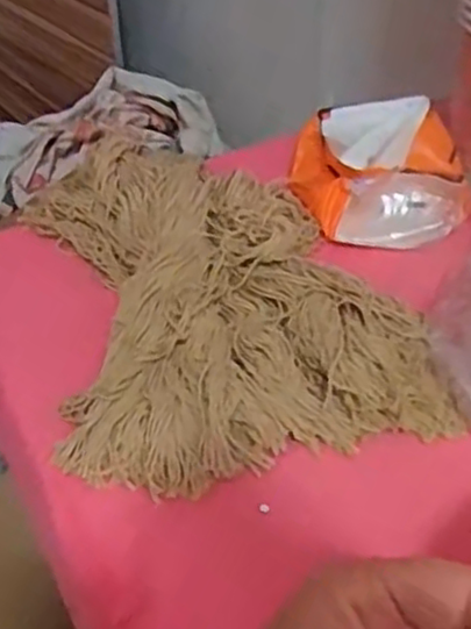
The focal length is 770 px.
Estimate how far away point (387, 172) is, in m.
0.59
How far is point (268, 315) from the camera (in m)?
0.52
